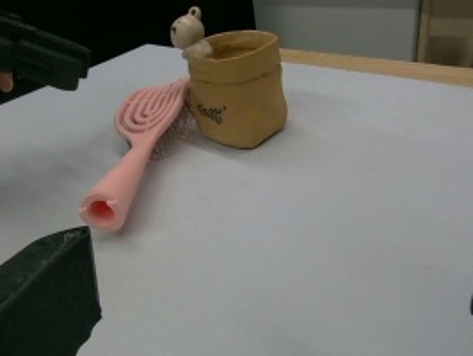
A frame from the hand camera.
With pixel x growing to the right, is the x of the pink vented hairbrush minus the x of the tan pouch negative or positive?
negative

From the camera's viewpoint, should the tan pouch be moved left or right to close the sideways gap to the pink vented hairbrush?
left

